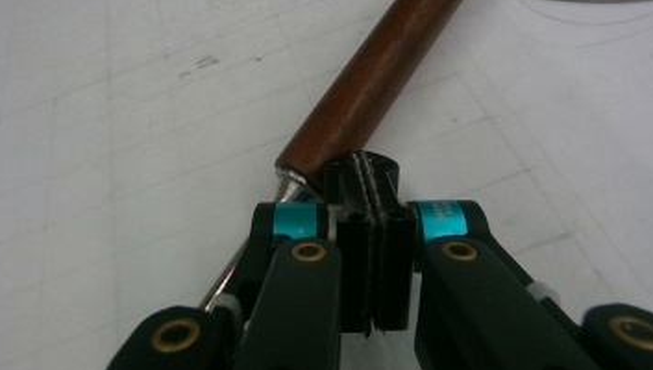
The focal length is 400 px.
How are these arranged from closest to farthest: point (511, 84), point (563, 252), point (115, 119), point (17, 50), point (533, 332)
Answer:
point (533, 332) < point (563, 252) < point (511, 84) < point (115, 119) < point (17, 50)

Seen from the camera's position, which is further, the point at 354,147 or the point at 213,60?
the point at 213,60

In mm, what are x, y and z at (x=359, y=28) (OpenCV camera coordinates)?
(12, -56, 143)

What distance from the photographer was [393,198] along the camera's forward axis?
0.261 ft

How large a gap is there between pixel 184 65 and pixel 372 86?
8.7 centimetres

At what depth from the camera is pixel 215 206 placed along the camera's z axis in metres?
0.118

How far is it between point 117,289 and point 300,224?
0.064 m

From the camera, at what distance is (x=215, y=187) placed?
121 mm

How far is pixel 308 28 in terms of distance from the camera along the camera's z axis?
0.484ft

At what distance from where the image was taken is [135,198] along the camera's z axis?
12.6 cm

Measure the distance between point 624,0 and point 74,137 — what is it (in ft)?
0.635

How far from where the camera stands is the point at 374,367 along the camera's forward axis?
86 mm

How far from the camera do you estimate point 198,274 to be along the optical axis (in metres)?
0.109

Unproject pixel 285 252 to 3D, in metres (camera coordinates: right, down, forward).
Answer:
(-0.007, 0.012, 0.069)

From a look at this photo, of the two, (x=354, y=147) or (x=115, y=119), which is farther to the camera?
(x=115, y=119)

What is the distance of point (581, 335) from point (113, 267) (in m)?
0.113

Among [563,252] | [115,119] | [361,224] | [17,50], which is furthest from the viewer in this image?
[17,50]

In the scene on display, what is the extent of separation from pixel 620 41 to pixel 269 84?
0.110m

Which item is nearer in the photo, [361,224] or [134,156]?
[361,224]

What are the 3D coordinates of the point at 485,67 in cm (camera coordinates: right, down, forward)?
(5.0, -3.7, 12.6)

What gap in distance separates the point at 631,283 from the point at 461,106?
0.061 meters

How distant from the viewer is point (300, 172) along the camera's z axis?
9.4cm

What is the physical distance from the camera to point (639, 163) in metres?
0.103
